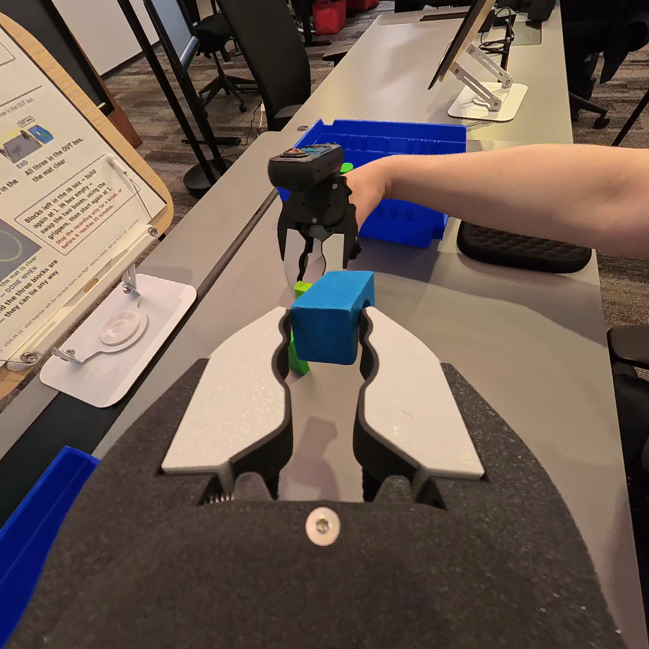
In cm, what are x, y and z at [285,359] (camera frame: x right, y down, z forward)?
(-1.5, 1.4, 11.2)

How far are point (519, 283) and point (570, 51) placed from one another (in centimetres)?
200.0

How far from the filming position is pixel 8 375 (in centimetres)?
27.8

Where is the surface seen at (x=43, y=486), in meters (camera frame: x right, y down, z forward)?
(-0.248, 0.143, 0.249)

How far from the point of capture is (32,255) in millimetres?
289

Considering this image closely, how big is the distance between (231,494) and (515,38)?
5.244 feet

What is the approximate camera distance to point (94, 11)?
354.7 centimetres

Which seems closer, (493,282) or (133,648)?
(133,648)

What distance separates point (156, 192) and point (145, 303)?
19.3 centimetres

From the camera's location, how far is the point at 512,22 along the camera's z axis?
1074 mm

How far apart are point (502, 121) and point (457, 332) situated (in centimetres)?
69.1

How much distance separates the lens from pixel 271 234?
0.556m

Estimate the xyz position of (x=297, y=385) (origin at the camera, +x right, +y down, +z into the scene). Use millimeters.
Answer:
(-36, 81, 378)

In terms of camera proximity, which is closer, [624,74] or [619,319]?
[619,319]

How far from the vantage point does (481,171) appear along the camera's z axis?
34.0 centimetres

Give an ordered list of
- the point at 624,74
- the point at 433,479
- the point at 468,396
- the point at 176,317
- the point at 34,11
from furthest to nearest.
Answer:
the point at 624,74, the point at 34,11, the point at 176,317, the point at 468,396, the point at 433,479

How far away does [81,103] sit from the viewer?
32.3cm

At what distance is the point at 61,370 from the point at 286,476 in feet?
1.271

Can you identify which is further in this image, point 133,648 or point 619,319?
point 619,319

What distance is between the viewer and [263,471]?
0.071m

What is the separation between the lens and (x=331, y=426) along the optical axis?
1.126 ft

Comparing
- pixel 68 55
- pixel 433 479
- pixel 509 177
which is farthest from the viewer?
pixel 68 55

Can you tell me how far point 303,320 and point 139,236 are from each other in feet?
1.088
